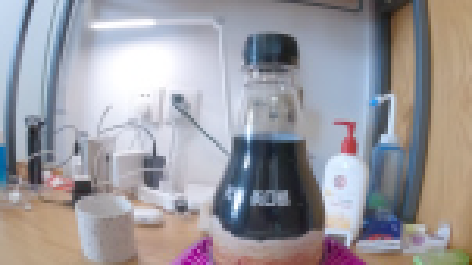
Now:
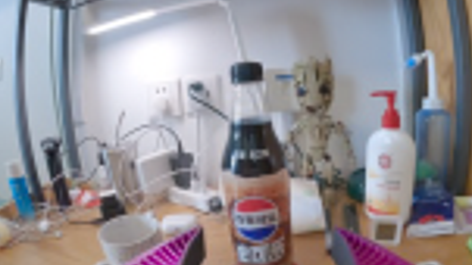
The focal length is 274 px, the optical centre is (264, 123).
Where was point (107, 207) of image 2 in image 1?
[78, 191]
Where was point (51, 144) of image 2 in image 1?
[35, 122]
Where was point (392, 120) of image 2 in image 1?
[350, 146]
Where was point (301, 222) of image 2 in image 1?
hidden
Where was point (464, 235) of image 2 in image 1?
[410, 253]
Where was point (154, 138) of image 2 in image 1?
[130, 138]
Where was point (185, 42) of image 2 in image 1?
[176, 55]
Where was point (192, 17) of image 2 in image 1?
[185, 33]
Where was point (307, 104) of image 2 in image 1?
hidden
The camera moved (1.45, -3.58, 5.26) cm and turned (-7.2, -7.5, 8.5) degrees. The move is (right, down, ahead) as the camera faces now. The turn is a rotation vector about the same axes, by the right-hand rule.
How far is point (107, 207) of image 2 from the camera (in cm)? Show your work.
Same point in image 1: (78, 191)
Lens distortion: too large to triangulate
Depth by eye ≈ 41.3 cm
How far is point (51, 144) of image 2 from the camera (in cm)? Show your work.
Same point in image 1: (35, 122)
Lens distortion: too large to triangulate
Depth by eye ≈ 43.5 cm
